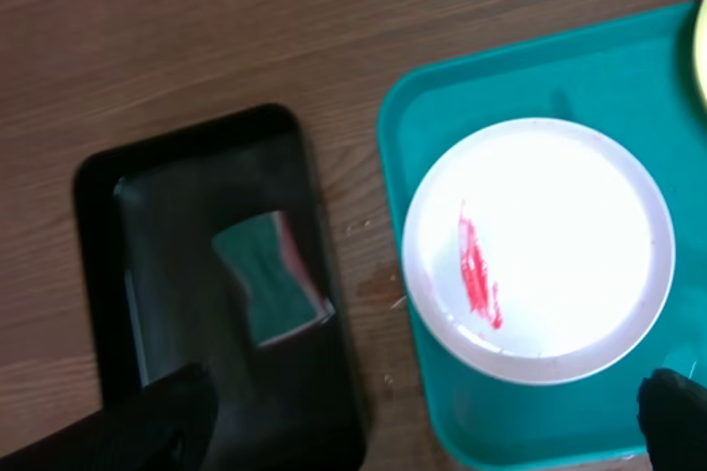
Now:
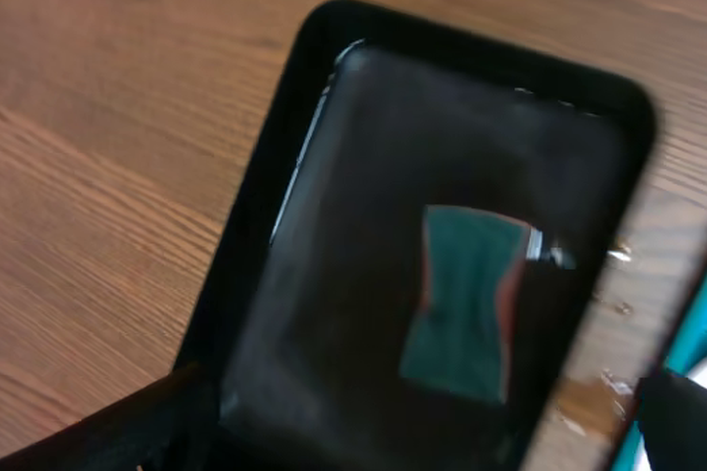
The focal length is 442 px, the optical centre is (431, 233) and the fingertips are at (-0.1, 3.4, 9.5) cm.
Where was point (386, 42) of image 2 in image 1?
[139, 167]
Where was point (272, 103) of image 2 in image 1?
[82, 251]
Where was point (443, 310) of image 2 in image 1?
[257, 290]
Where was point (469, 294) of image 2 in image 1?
[261, 270]
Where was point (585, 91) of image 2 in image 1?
[265, 124]
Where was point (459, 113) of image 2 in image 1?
[208, 179]
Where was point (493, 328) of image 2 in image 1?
[289, 278]
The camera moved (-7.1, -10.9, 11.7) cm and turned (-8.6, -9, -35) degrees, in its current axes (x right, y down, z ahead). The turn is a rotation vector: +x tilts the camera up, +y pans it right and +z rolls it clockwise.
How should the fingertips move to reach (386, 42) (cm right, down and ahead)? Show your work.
In image 1: (139, 167)
Lens distortion: small
With the camera's turn undone = (139, 167) rotated by (8.6, 9, 35) degrees = (318, -27)
Parallax in y = -27 - 42 = -69 px
Pixels from centre = -27 - 233 = -260 px
Depth = (focal length * move down - pixels from centre * move ahead) / parallax = (442 * (-10.9) - (-260) * 11.7) / (-69) = (-4817.8 - (-3042)) / (-69) = -1775.8 / (-69) = 25.7 cm
Right of the camera = (x - centre x) * depth / focal length = (386 - 431) * 25.7 / 442 = -2.6 cm
Down from the camera = (y - centre y) * depth / focal length = (42 - 233) * 25.7 / 442 = -11.1 cm
Offset = (right, down, depth) - fingertips = (-2.6, -11.1, 25.7) - (-0.1, 3.4, 9.5) = (-2.5, -14.5, 16.2) cm
If I closed now, would that point be between the fingertips? no
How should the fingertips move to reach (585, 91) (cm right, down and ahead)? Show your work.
In image 1: (265, 124)
Lens distortion: small
With the camera's turn undone = (265, 124) rotated by (8.6, 9, 35) degrees = (442, 0)
Parallax in x = 442 - 585 = -143 px
Pixels from centre = 442 - 431 = 11 px
Depth = (focal length * move right - pixels from centre * move ahead) / parallax = (442 * (-7.1) - 11 * 11.7) / (-143) = (-3138.2 - 128.7) / (-143) = -3266.9 / (-143) = 22.8 cm
Right of the camera = (x - centre x) * depth / focal length = (585 - 431) * 22.8 / 442 = 7.9 cm
Down from the camera = (y - centre y) * depth / focal length = (91 - 233) * 22.8 / 442 = -7.3 cm
Offset = (right, down, depth) - fingertips = (7.9, -7.3, 22.8) - (-0.1, 3.4, 9.5) = (8.0, -10.7, 13.3) cm
If I closed now, would that point be between the fingertips? no
